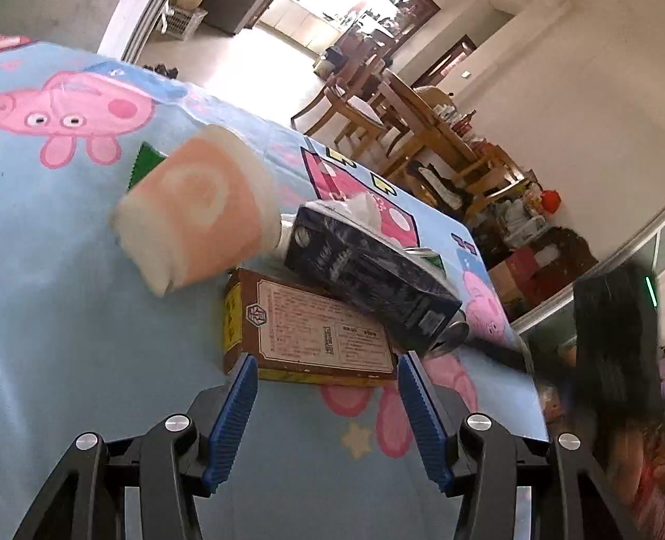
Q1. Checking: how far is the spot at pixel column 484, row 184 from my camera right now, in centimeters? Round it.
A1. 199

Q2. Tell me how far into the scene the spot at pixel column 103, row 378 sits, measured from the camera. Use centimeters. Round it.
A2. 12

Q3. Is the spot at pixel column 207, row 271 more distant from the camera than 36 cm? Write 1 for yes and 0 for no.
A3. 0

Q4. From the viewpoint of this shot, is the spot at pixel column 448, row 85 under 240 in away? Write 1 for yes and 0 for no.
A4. 1

